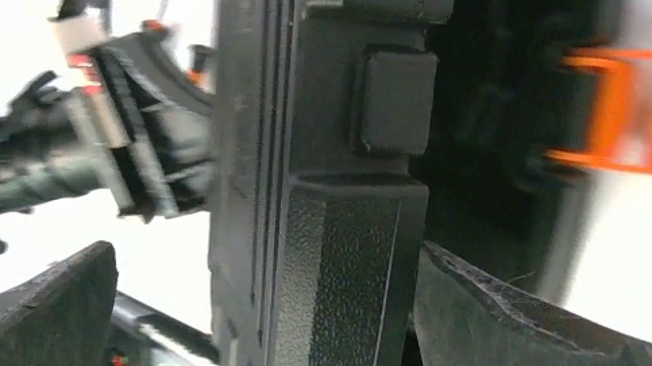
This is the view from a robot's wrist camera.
Determine whether the orange latch is positioned to the right of the gripper in the frame. Answer in JSON.
=> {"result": true}
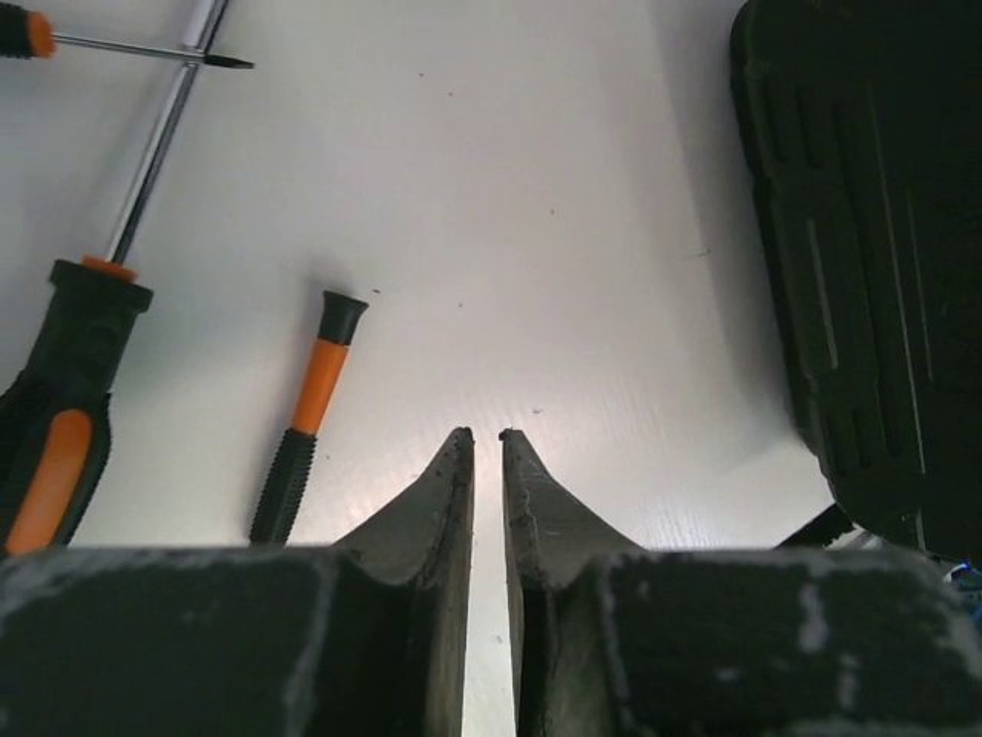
Determine whether the thick screwdriver at (69, 415) is positioned to the right of the gripper in the frame. Answer in JSON.
=> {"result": false}
